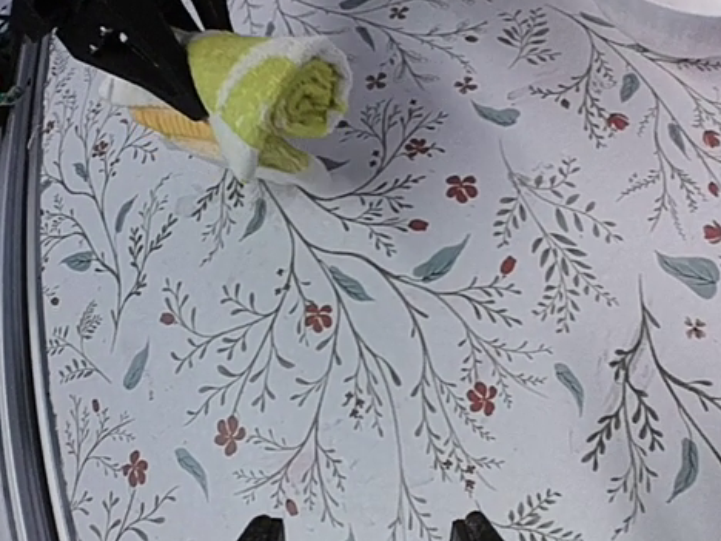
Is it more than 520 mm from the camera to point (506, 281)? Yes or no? no
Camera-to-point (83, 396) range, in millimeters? In this image, the depth of point (83, 396) is roughly 279 mm.
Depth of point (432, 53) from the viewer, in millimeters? The distance between the lens and point (432, 53) is 298 mm.
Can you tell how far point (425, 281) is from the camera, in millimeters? Point (425, 281) is at a depth of 246 mm.
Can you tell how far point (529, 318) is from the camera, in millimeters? In camera coordinates, point (529, 318) has a depth of 225 mm.
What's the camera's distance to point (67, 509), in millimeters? Measured from the camera, point (67, 509) is 255 mm away.
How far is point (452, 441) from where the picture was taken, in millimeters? The camera is separated from point (452, 441) by 215 mm.
